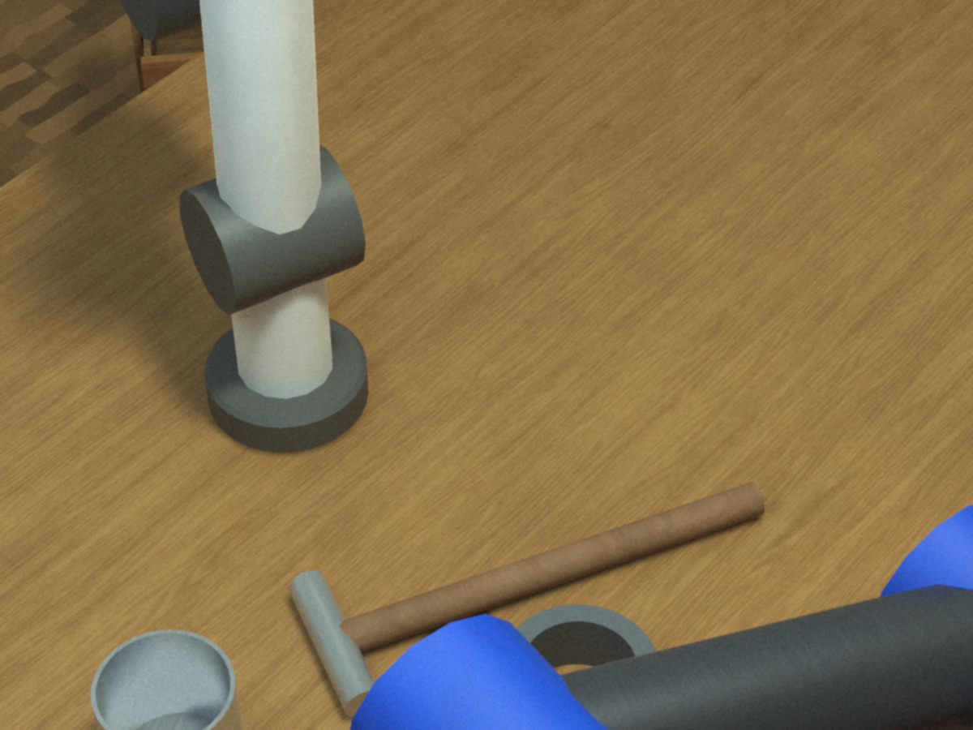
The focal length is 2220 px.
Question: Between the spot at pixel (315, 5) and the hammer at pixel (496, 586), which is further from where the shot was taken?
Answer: The spot at pixel (315, 5).

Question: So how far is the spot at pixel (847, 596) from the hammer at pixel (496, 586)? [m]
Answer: 0.25 metres.

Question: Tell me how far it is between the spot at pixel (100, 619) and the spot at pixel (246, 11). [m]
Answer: 0.44 metres.

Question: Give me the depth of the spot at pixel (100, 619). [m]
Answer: 1.53 metres.

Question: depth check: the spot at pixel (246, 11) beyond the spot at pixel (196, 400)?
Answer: Nope.

